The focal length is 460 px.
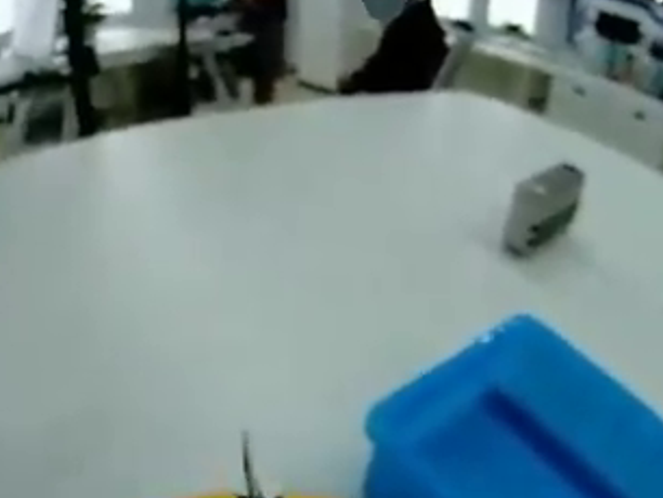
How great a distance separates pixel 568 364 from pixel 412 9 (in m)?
1.685

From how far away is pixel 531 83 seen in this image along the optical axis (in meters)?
3.207

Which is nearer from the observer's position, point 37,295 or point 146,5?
point 37,295

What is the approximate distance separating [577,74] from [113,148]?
2458 mm

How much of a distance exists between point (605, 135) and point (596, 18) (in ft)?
9.480

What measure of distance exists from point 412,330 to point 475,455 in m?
0.104

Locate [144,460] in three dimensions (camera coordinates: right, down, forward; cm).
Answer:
(-8.9, 10.4, 19.7)

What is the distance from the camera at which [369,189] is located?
0.500m

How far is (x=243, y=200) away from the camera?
0.452 meters

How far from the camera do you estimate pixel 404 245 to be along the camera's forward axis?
1.312 ft

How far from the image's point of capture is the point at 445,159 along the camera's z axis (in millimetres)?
615

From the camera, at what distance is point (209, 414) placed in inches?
8.98

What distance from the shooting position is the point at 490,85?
3.081 meters

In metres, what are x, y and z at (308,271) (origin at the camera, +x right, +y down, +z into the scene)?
(-0.017, 0.017, 0.352)

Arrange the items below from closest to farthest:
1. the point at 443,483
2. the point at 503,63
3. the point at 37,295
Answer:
1. the point at 443,483
2. the point at 37,295
3. the point at 503,63

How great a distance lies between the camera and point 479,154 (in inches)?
25.57

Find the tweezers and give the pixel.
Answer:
(250, 481)

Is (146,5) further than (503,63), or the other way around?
(146,5)

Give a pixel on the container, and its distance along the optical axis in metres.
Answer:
(551, 494), 0.196 metres
